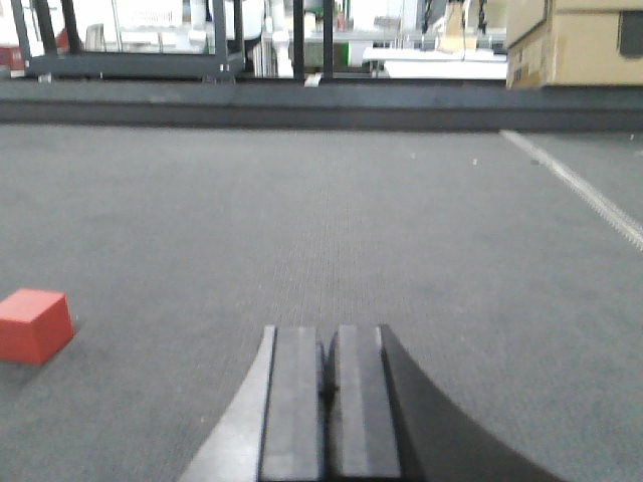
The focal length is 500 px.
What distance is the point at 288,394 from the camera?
0.089 metres

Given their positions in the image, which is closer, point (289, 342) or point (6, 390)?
point (289, 342)

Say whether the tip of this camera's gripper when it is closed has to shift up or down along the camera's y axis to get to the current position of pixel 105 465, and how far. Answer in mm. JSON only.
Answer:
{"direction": "down", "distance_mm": 95}

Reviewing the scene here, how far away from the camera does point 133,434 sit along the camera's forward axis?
278mm

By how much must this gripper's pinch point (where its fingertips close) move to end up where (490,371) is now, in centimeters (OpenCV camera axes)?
(11.1, 6.6, 20.7)

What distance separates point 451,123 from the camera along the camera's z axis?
925 mm

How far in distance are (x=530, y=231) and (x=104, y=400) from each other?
42.8 centimetres

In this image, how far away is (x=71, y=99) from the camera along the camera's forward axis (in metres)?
0.962

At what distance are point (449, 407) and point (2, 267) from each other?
19.18 inches

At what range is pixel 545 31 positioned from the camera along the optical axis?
890 millimetres

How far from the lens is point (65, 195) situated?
2.059 ft

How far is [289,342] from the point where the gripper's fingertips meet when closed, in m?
0.018

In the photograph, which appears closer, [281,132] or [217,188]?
[217,188]

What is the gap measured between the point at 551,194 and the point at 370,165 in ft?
0.818

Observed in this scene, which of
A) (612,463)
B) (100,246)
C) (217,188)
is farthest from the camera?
(217,188)

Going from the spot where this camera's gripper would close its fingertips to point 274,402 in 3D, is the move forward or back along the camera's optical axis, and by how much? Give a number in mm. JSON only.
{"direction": "back", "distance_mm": 34}

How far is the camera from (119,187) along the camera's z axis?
2.150 feet

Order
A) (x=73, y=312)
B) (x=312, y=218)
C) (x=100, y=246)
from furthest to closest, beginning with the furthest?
1. (x=312, y=218)
2. (x=100, y=246)
3. (x=73, y=312)

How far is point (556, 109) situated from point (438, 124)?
20.8cm

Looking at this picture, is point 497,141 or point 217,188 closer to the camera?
point 217,188

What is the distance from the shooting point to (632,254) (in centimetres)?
48.0

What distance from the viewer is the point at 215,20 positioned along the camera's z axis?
1574 millimetres

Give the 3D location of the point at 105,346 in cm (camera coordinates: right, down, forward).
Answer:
(-15.1, 8.6, 35.1)

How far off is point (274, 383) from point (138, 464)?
0.212m

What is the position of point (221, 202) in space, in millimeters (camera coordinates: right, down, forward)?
(-122, -27, 609)

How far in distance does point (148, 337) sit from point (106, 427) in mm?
84

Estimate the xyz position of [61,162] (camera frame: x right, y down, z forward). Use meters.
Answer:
(-0.390, -0.094, 0.752)
